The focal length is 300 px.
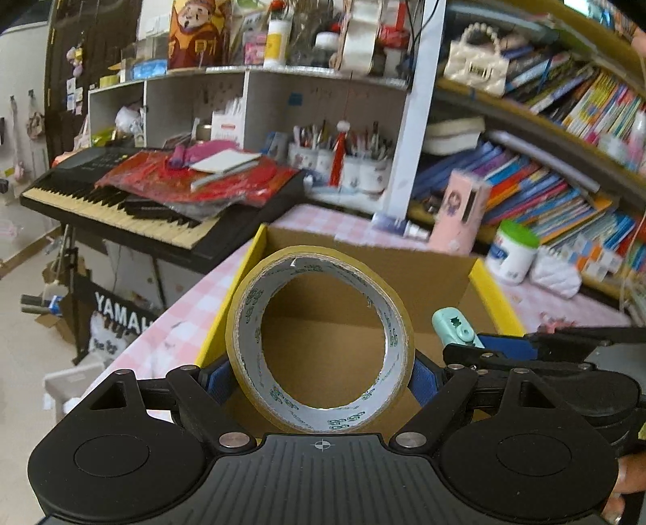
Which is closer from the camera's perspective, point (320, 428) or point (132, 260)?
point (320, 428)

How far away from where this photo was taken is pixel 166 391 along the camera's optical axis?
0.082 m

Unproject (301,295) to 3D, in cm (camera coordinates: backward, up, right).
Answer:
(-34.2, -1.8, -2.6)

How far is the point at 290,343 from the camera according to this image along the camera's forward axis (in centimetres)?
31.9

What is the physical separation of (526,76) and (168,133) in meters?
1.036

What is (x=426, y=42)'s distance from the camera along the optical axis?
0.398 metres

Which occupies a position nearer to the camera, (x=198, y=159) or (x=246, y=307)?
(x=246, y=307)

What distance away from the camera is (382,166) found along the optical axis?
2.371 ft

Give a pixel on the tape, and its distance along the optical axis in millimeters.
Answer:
(319, 347), 320 millimeters

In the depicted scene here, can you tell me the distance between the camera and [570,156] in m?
0.490

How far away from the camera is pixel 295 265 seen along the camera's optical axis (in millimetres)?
129

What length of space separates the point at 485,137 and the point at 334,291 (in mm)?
513

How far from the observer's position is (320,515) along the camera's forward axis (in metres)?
0.039

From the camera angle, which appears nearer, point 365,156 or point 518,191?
point 518,191

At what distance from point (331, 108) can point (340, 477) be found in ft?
3.008

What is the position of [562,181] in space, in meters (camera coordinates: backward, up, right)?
(-0.501, 0.223, 0.544)

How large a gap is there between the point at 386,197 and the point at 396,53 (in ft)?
1.111

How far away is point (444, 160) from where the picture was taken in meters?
0.587
